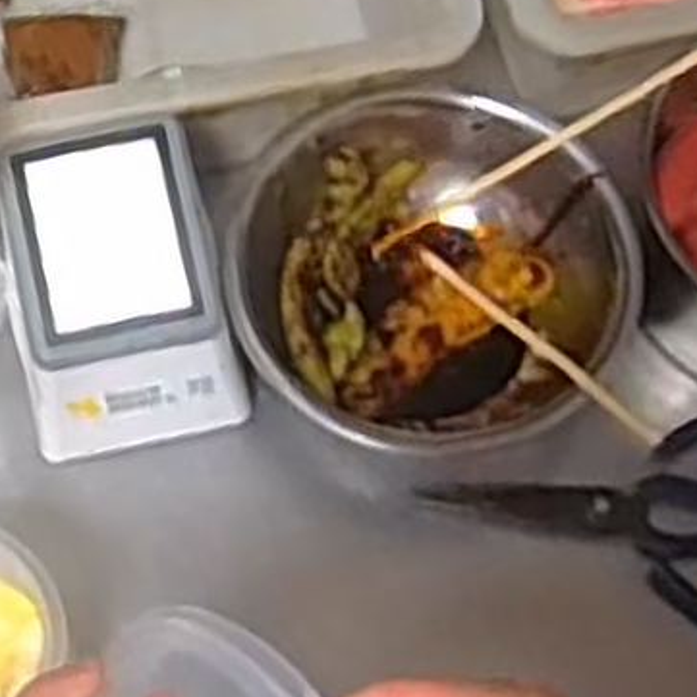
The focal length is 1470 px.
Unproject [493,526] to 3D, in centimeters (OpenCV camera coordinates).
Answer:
(6.6, 8.3, 69.5)

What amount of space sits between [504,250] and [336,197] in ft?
0.280

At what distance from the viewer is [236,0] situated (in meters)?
0.802

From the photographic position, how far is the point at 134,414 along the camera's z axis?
2.209 ft

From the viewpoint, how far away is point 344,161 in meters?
0.717

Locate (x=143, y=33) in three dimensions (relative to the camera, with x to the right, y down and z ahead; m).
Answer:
(-0.110, -0.169, 0.786)

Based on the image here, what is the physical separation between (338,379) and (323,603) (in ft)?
0.346

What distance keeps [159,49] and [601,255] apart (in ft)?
0.838

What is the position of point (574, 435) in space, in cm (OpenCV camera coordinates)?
(10.9, 4.2, 73.3)

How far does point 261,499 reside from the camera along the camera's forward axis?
0.700m

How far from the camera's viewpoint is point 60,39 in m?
0.750

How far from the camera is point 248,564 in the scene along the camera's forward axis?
26.94 inches

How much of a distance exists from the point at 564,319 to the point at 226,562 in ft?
0.656

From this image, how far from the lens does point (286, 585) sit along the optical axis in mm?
686

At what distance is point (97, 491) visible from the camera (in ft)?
2.248

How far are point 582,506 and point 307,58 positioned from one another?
23.9 cm

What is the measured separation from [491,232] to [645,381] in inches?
4.13

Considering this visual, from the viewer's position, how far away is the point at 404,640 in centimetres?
69.1
